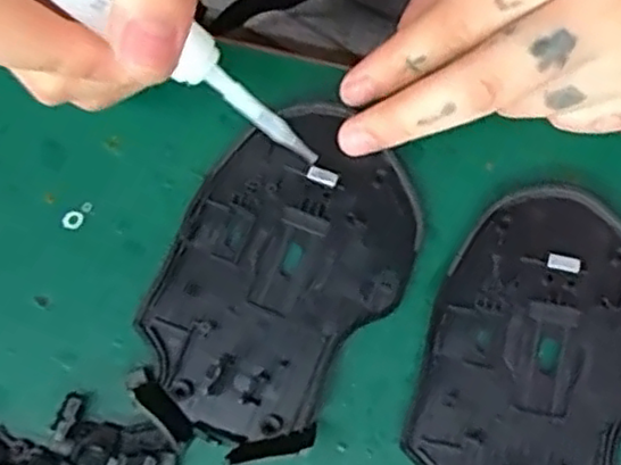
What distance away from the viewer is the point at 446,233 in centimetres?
25.0

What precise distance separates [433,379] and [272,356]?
0.171 feet

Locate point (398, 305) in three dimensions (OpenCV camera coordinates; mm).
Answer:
(29, 23, 243)

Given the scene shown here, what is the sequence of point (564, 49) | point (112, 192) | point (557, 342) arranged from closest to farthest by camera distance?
point (564, 49)
point (557, 342)
point (112, 192)

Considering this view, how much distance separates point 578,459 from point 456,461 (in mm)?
38

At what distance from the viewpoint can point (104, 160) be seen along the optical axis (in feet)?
0.867

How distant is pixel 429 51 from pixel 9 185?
152mm

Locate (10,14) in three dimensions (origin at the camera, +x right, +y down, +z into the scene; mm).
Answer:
(-75, -55, 193)

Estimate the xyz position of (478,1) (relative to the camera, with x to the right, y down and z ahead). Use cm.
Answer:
(5.0, -6.8, 21.8)

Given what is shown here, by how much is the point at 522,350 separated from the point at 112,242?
0.459 ft

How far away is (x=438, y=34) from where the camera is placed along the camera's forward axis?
22.7 centimetres

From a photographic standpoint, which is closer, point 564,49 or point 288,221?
point 564,49

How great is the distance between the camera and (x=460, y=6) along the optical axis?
221 millimetres

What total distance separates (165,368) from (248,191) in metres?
0.063

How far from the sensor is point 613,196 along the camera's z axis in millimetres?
245

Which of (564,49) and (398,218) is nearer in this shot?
(564,49)

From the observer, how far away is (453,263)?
24.3 centimetres

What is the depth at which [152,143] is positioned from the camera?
10.33 inches

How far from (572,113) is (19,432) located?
0.203 meters

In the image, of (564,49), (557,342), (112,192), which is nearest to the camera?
(564,49)

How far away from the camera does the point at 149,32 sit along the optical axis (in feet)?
0.629

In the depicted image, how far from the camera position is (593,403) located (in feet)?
0.761
